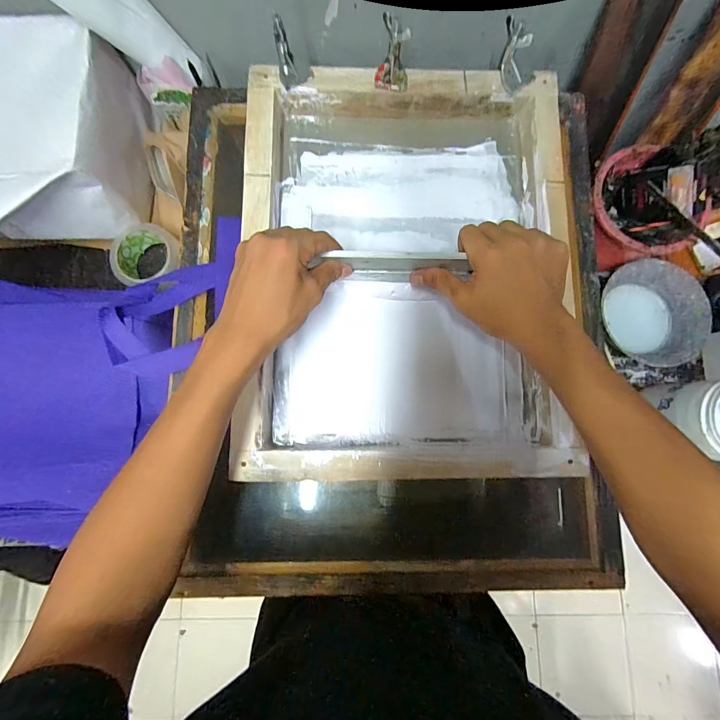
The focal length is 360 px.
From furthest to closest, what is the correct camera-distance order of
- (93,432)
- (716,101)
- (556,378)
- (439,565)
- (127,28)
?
(93,432) → (716,101) → (127,28) → (439,565) → (556,378)

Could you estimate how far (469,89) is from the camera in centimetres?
40.8

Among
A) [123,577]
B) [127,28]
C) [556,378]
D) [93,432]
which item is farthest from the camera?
[93,432]

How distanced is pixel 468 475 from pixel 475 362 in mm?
129

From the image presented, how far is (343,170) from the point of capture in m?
0.43

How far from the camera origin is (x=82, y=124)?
0.44m

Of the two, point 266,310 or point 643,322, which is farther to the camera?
point 643,322

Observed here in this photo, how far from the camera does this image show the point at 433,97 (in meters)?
0.41

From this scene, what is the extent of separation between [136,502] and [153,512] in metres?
0.01

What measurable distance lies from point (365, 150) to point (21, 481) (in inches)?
28.24

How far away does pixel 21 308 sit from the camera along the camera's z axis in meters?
0.55

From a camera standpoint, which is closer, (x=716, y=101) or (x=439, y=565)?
(x=439, y=565)

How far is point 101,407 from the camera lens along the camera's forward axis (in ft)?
2.15

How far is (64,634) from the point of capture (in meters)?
0.23

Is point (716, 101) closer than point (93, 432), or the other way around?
point (716, 101)

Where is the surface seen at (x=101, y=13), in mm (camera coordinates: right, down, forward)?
(-311, -419, 434)

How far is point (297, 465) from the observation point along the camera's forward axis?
357 mm

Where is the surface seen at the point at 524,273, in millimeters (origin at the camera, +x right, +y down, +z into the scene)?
(140, -73, 298)

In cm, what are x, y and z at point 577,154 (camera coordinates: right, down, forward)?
(27.5, -25.9, 44.2)

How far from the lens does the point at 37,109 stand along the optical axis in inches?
18.60

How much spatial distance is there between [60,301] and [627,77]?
89.7 cm

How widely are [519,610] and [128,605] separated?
4.608ft

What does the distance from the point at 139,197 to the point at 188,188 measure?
19.3 centimetres
